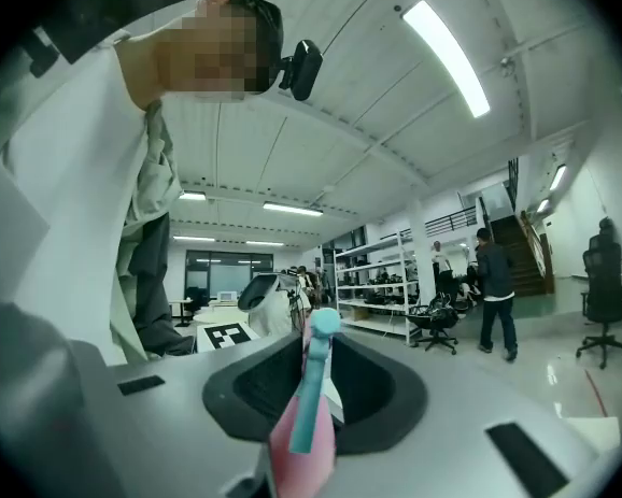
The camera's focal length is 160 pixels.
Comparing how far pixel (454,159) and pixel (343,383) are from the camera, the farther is pixel (454,159).
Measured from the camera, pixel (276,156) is 227 cm away.
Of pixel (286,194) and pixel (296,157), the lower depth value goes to pixel (296,157).
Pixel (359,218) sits 416 cm from the camera.
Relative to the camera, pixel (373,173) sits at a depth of 266 cm.
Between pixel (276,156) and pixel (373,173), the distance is 169 cm.
